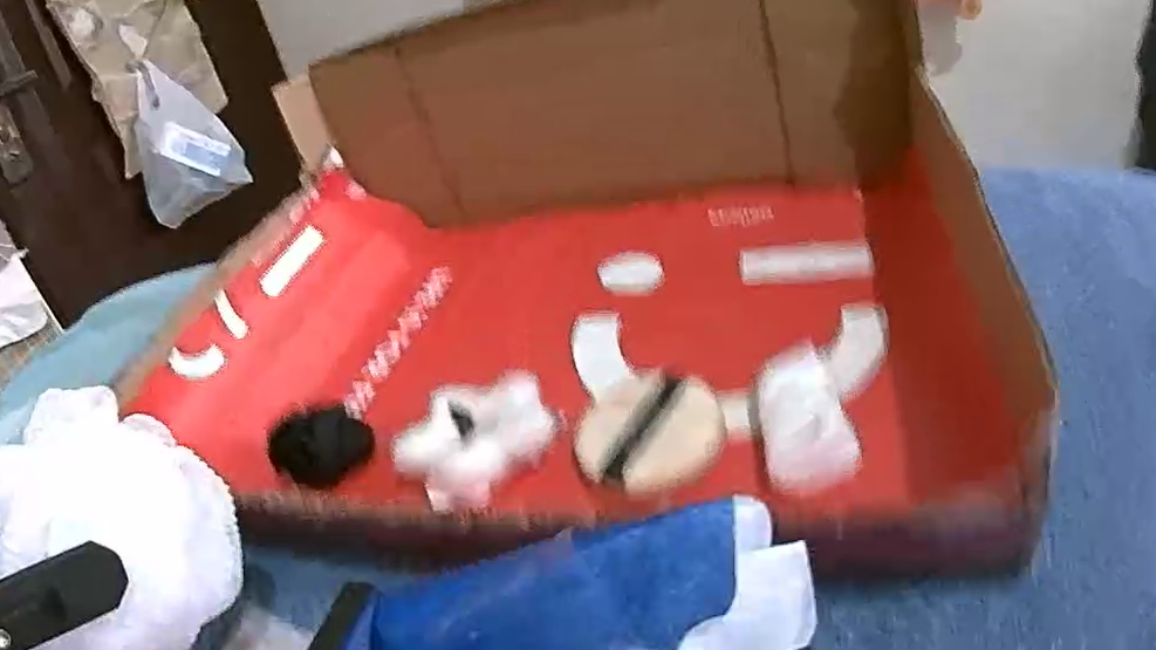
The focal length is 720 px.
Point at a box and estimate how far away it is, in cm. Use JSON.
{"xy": [614, 96], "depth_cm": 36.2}
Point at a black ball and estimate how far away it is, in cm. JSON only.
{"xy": [317, 447], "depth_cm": 27.2}
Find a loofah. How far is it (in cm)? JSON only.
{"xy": [156, 517], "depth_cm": 16.9}
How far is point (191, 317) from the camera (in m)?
0.325
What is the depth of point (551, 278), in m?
0.365
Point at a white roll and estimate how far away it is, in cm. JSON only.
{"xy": [807, 418], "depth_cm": 21.7}
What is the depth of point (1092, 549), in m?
0.170
